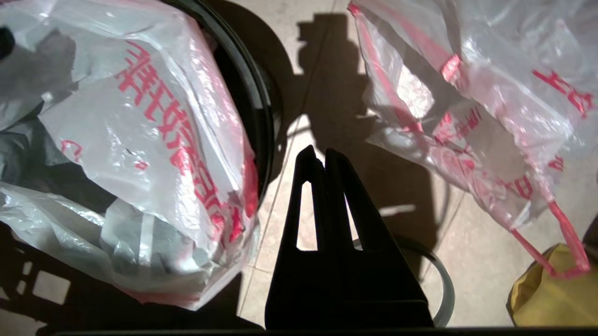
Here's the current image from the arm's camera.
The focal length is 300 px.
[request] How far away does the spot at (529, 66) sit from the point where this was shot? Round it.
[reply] About 9 inches
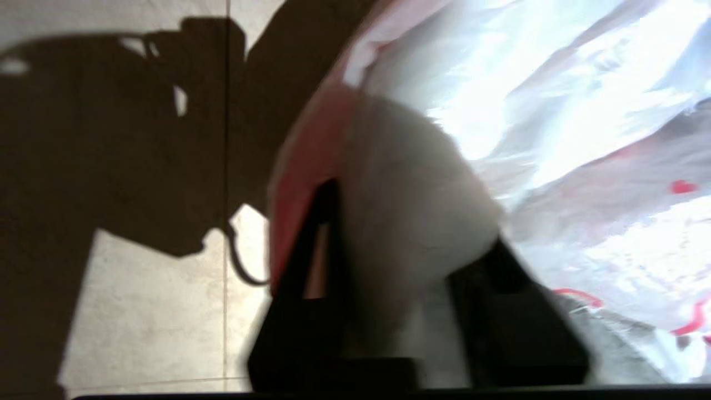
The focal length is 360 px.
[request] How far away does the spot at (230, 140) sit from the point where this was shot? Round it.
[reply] About 13 inches
